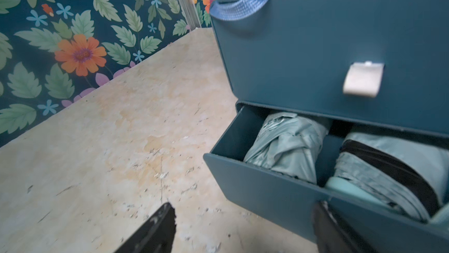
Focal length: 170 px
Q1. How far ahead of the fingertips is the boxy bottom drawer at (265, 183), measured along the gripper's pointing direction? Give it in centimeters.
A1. The boxy bottom drawer at (265, 183): 2.2 cm.

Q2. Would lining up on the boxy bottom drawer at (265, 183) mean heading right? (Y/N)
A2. Y

